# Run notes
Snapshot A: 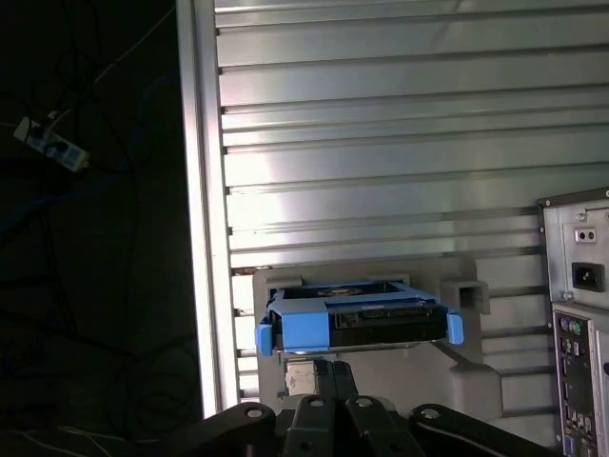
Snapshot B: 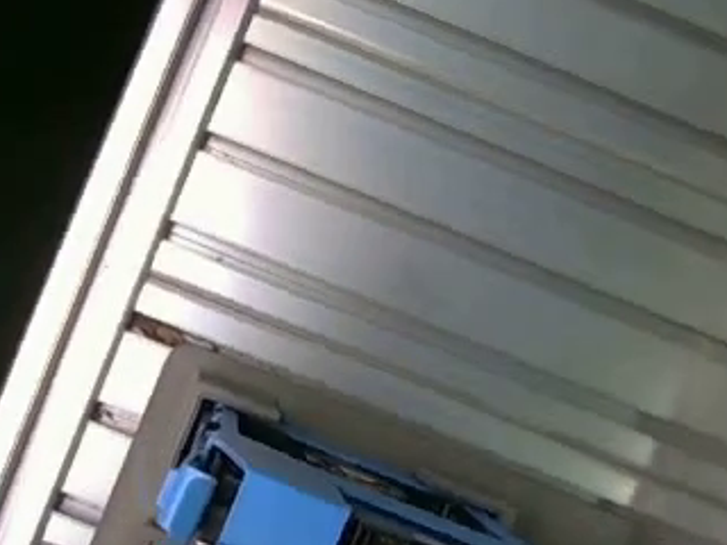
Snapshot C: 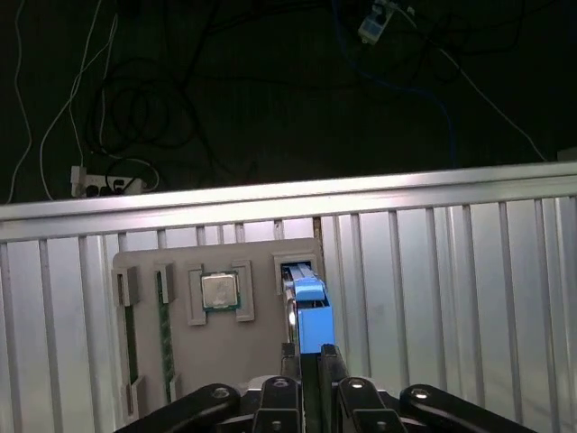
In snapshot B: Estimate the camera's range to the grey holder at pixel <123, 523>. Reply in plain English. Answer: 13.6 inches, roughly.
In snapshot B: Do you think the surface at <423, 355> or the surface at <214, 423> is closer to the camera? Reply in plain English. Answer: The surface at <214, 423> sits closer.
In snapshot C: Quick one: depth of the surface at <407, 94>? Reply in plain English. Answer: I'd say 47.6 inches.
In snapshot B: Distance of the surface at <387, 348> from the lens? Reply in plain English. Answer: Looks like 14.7 inches.
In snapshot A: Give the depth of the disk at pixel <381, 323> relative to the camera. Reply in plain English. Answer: 8.4 inches.
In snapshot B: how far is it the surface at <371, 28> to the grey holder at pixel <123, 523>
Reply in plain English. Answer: Estimated: 8.9 inches.
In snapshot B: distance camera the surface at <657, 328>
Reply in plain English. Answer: 15.4 inches.
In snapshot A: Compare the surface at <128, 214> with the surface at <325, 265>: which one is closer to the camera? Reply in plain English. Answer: That would be the surface at <325, 265>.
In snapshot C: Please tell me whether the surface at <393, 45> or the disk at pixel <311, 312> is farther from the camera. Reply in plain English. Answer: I think the surface at <393, 45>.
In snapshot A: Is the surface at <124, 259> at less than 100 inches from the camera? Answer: yes
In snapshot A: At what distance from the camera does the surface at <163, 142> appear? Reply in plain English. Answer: It's roughly 46.8 inches from the lens.
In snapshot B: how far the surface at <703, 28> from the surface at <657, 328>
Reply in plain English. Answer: Around 5.0 inches, point to point.
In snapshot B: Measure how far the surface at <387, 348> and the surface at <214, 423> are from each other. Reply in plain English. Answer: I get 4.2 inches.
